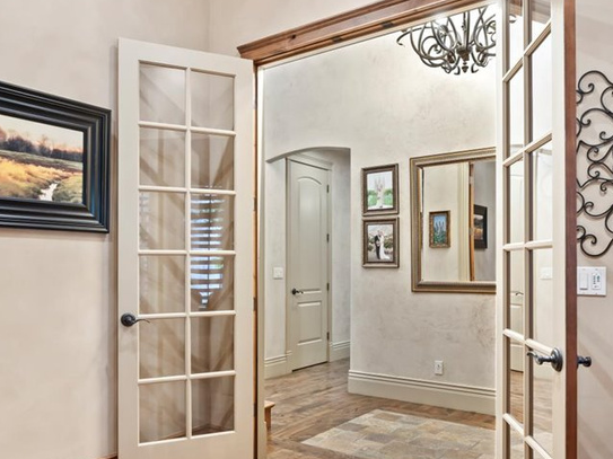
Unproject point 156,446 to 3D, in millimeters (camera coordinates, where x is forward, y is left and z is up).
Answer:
(2836, 783, -1138)

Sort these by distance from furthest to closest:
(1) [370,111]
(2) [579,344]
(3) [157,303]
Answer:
(1) [370,111] > (3) [157,303] > (2) [579,344]

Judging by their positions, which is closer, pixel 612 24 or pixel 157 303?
pixel 612 24

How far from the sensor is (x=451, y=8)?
2.64 m

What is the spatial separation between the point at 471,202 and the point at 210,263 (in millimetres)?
2490

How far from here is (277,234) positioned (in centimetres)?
602

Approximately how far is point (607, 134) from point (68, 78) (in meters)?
2.40

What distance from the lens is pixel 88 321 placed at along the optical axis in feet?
9.01

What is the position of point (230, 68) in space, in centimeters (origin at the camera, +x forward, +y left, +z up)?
(321, 42, 89)

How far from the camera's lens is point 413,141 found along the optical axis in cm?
494

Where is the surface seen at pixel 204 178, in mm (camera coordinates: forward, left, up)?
(3163, 564, 274)

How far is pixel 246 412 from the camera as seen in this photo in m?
3.04

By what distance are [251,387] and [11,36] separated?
6.75 ft

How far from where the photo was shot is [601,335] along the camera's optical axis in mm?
2047

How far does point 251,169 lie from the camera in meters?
3.23

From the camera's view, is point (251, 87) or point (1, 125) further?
point (251, 87)

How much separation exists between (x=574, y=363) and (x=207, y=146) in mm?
2291

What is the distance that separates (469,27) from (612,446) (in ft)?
8.51

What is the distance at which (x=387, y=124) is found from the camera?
16.9ft

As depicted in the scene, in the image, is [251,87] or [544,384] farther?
[251,87]

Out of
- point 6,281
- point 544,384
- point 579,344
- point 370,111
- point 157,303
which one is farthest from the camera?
point 370,111

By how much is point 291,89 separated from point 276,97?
9.8 inches

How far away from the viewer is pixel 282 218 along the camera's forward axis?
609 cm
